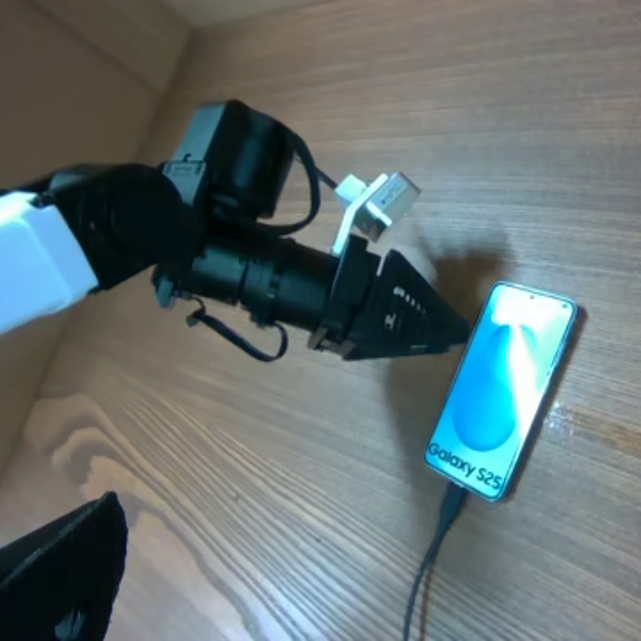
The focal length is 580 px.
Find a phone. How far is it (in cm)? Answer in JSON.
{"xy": [522, 330], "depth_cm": 40.9}
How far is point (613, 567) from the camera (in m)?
0.34
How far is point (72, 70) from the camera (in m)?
0.75
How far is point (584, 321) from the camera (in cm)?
39.3
